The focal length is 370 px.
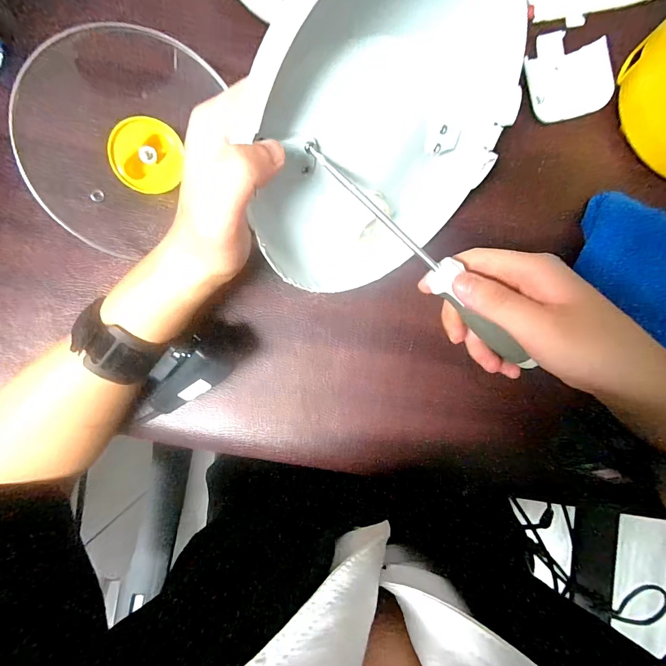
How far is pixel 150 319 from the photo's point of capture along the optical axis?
225 millimetres

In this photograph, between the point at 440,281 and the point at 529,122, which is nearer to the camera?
the point at 440,281

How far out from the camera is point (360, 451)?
0.324 m

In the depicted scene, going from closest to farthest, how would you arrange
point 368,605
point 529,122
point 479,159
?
point 368,605
point 479,159
point 529,122

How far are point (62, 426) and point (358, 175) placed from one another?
0.925ft

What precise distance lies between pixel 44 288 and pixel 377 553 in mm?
329

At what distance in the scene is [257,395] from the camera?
1.055 ft

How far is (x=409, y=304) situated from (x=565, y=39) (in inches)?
11.68

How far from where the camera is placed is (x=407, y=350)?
329 mm

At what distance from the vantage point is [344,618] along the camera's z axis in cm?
16.4

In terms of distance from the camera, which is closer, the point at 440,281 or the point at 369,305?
the point at 440,281

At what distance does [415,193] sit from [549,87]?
17.8 cm

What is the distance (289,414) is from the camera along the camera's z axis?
1.055 feet

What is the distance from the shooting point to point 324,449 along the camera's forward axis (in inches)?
12.61

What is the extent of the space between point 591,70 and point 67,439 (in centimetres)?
54.2

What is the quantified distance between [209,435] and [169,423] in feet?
0.111

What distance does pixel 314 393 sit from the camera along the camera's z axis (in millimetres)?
323

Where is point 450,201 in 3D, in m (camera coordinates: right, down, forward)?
(0.100, -0.112, 0.318)

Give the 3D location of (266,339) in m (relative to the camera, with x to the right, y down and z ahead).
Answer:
(-0.058, 0.006, 0.325)

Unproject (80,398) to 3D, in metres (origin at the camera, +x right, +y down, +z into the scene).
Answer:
(-0.179, 0.046, 0.265)

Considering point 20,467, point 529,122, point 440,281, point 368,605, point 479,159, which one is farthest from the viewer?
point 529,122

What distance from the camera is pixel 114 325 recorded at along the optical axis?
0.226 meters
